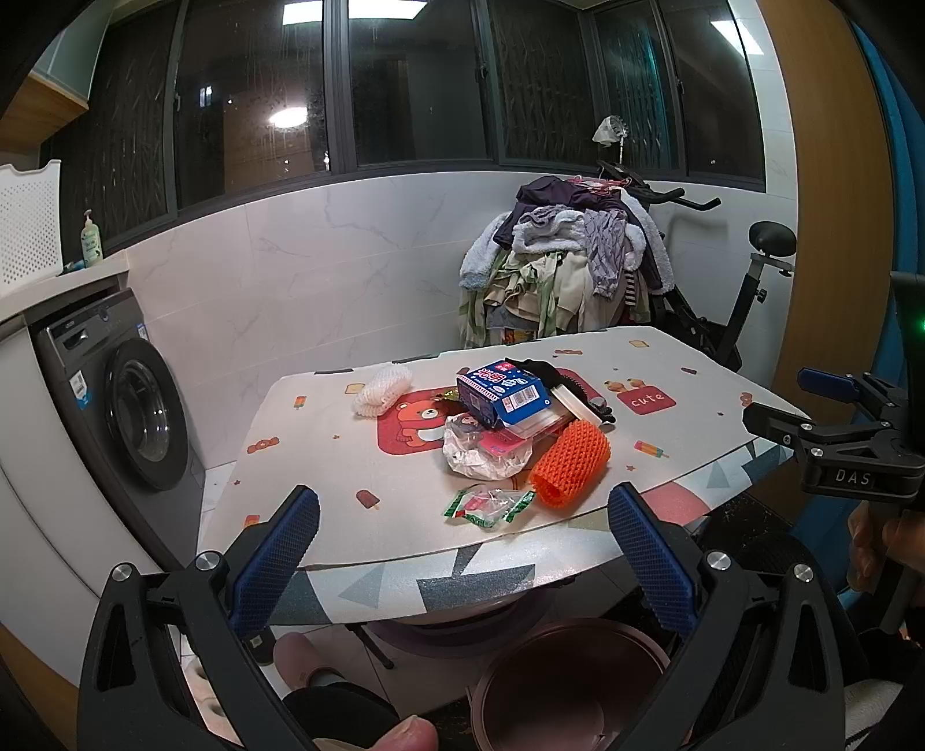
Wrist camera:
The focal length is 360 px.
Operator: if the fingers only open to 7.8 cm, is the blue rectangular cardboard ice-cream carton at 496,392 too wide for them? Yes or no?
Robot: Yes
Operator: What displacement of the blue rectangular cardboard ice-cream carton at 496,392, in camera-frame left/right, up/down and forward/back, would make it coincide with the plastic wrapper at 480,504? I need it in centimeters. Round it.
Robot: 2 cm to the left; 13 cm down; 5 cm back
